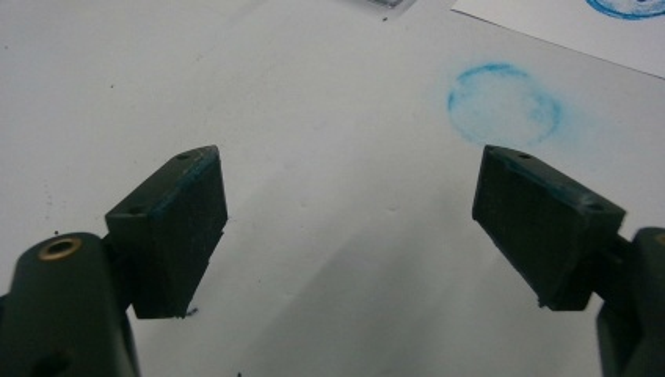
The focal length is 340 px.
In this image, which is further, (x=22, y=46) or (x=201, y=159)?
(x=22, y=46)

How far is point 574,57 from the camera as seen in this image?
15.6cm

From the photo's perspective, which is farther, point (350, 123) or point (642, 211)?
point (350, 123)

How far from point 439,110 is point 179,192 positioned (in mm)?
120

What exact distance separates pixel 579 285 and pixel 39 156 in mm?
245

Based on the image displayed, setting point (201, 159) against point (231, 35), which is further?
point (231, 35)

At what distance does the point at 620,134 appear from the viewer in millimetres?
134

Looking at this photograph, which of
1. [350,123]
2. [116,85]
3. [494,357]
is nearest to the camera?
[494,357]

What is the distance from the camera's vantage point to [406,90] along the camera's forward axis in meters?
0.164

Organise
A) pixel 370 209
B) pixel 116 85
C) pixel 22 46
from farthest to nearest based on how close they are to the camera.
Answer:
pixel 22 46
pixel 116 85
pixel 370 209

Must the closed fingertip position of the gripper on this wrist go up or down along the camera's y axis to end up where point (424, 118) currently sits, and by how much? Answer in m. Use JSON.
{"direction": "up", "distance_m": 0.027}

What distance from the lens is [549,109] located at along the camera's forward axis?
0.145 meters

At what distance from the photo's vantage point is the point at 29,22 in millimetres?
262

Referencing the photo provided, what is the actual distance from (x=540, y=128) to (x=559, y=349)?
85 mm

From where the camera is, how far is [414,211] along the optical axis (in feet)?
0.438

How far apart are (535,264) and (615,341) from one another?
0.021m

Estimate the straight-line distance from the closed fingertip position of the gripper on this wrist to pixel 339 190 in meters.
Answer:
0.037

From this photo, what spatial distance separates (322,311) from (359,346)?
17 millimetres

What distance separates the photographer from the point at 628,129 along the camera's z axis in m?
0.134

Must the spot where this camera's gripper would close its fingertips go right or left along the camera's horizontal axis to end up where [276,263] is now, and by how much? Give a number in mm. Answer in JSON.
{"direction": "left", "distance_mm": 27}

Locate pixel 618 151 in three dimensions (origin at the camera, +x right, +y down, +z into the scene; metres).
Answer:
(0.110, -0.014, 0.130)

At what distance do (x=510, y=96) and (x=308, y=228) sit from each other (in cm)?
10.7

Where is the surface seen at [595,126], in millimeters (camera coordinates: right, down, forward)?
(107, -25, 137)

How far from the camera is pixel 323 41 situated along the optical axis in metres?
0.191

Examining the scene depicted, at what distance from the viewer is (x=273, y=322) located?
0.401 ft

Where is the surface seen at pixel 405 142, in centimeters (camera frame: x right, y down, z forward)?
(3.2, -2.1, 15.0)

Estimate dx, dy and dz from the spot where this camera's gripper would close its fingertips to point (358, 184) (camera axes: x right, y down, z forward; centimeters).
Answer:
(0.6, 0.3, 3.6)
